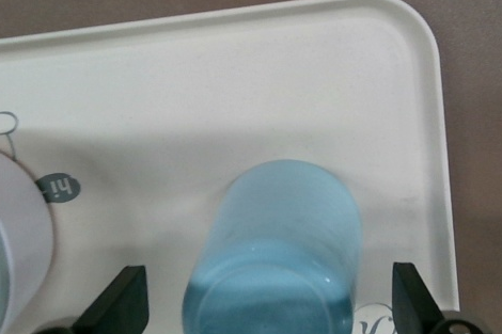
the blue cup near column 273, row 267 vertical misalignment, end effector frame (centimetres; use signs: + is down) = -2
